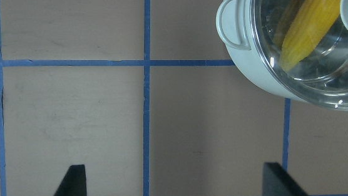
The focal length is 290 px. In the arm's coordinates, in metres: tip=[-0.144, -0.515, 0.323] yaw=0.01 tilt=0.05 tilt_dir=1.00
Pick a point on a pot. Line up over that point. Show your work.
Pot: at (255, 65)
Where the gripper would land: (151, 88)
Offset right in the image ≈ 0.131 m
Offset up in the image ≈ 0.045 m
Image right, in the arm's axes = (cos(yaw), sin(yaw)) = (cos(0.01), sin(0.01)) = (1.000, 0.010)
Image up, in the arm's axes = (-sin(yaw), cos(yaw)) = (-0.010, 1.000)
Move = offset right × image right + offset up × image up = 0.131 × (1.000, 0.010) + 0.045 × (-0.010, 1.000) = (0.131, 0.046) m
New position = tip + move = (-0.144, -0.515) + (0.131, 0.046) = (-0.013, -0.469) m
Length of the move = √(0.131² + 0.046²) = 0.139 m
Already lined up (within 0.02 m)? 0.139 ≥ 0.02, so no
